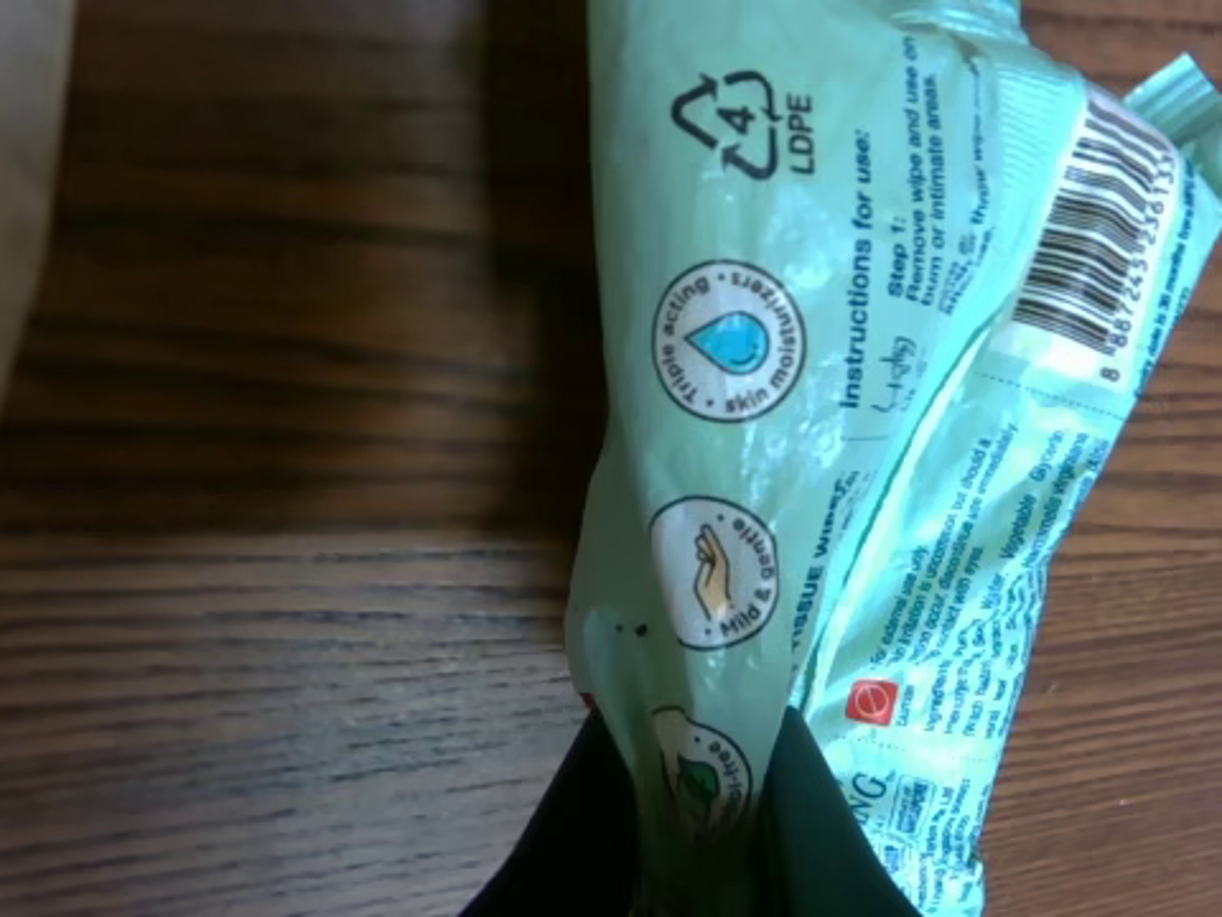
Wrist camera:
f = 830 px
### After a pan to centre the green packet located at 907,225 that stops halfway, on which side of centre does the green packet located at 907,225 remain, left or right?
right

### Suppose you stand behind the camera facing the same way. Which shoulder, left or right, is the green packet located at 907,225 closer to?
right

